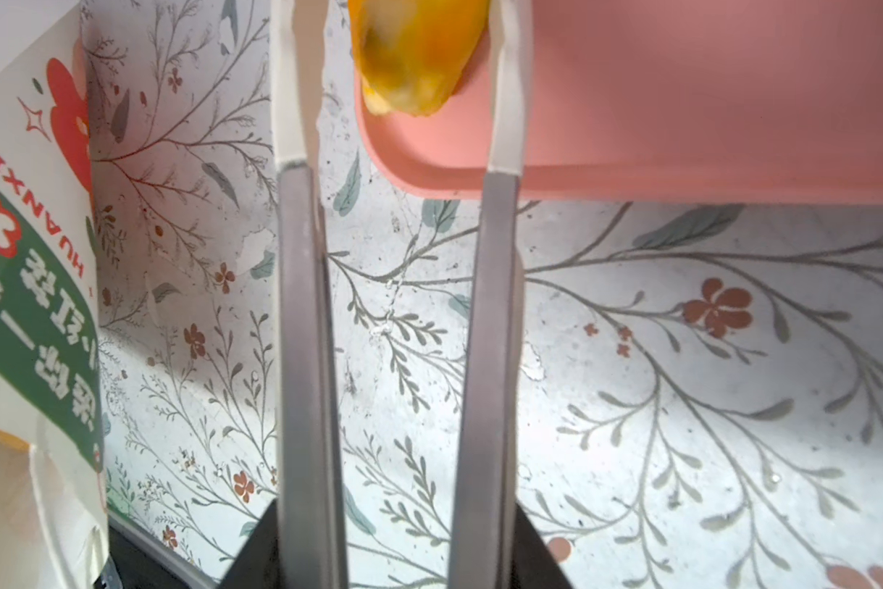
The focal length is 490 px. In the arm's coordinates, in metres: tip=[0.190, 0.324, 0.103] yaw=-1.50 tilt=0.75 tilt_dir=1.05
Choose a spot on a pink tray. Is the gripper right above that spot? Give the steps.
Pink tray: at (771, 56)
Where the gripper would land: (547, 396)
Gap right in the picture ≈ 0.055 m
Gap up in the picture ≈ 0.093 m
Picture right, in the arm's axes = (cos(yaw), sin(yaw)) = (cos(-1.50), sin(-1.50)) = (0.071, -0.997)
Picture up, in the arm's axes = (-sin(yaw), cos(yaw)) = (0.997, 0.071)
Move = gap right × picture right + gap up × picture up = 0.055 × (0.071, -0.997) + 0.093 × (0.997, 0.071) = (0.097, -0.048) m
New position = tip + move = (0.190, 0.324) + (0.097, -0.048) = (0.287, 0.276) m
Distance to move = √(0.097² + (-0.048)²) = 0.108 m
Lined up (within 0.02 m)? 0.108 ≥ 0.02, so no
